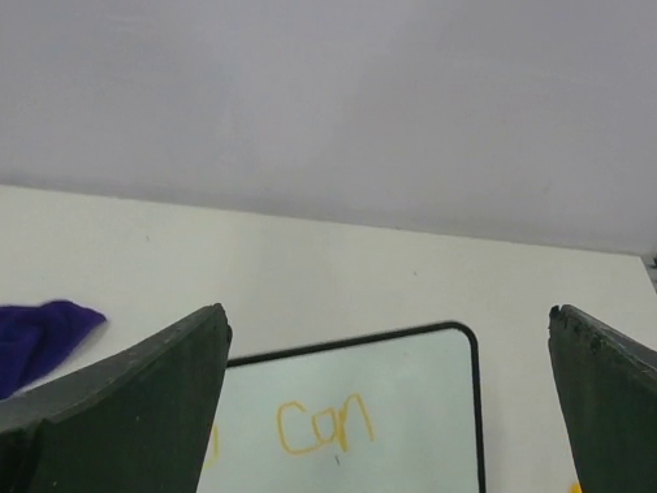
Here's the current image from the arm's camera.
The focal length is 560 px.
The separation between the fingertips and the whiteboard @ column 344, row 474 measures 0.28 metres.
